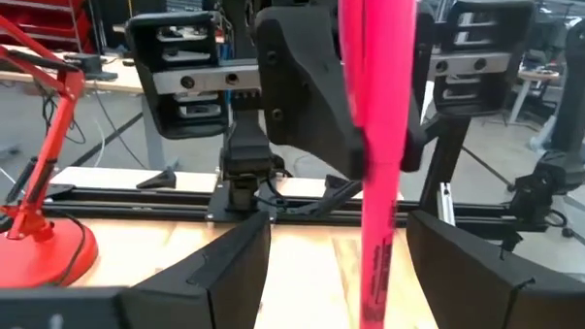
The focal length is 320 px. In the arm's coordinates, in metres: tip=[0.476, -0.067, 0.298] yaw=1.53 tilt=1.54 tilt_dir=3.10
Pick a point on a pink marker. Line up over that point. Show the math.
Pink marker: at (375, 16)
Where the gripper would land: (342, 227)
Offset right in the picture ≈ -0.003 m
Offset up in the picture ≈ -0.010 m (as if seen from straight overhead; perspective puts the point's pixel above the landing spot)
Picture right, in the arm's axes = (cos(yaw), sin(yaw)) = (cos(1.53), sin(1.53)) = (0.041, 0.999)
Picture up, in the arm's axes = (-sin(yaw), cos(yaw)) = (-0.999, 0.041)
Move = offset right · picture right + offset up · picture up = -0.003 · (0.041, 0.999) + (-0.010) · (-0.999, 0.041) = (0.010, -0.003) m
New position = tip + move = (0.476, -0.067) + (0.010, -0.003) = (0.486, -0.070) m
Distance to move = √(0.010² + (-0.003)²) = 0.010 m
Lined up to begin with (within 0.02 m)? 0.010 < 0.02, so yes
